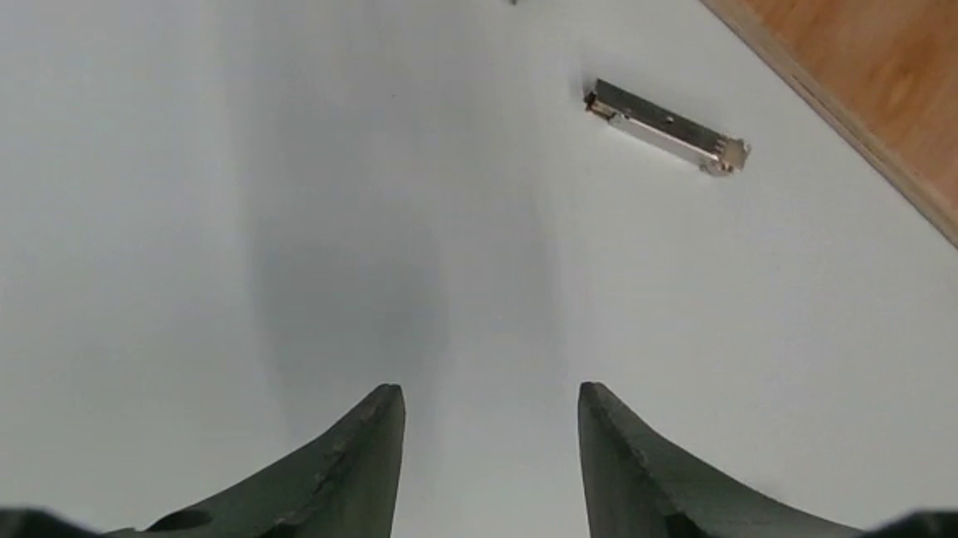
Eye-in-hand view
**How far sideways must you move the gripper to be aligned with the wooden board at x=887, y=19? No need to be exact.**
Right by 13 cm.

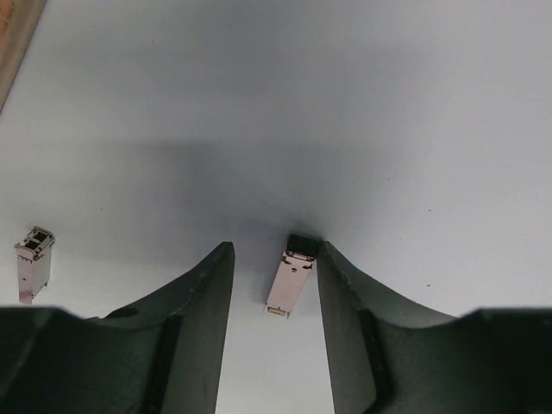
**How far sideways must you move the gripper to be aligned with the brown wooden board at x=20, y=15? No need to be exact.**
Left by 7 cm.

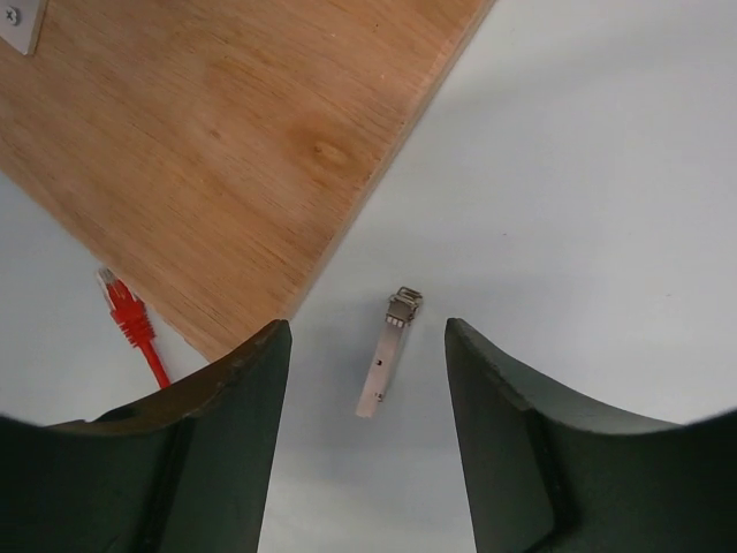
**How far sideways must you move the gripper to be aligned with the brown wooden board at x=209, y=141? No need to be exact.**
Left by 6 cm.

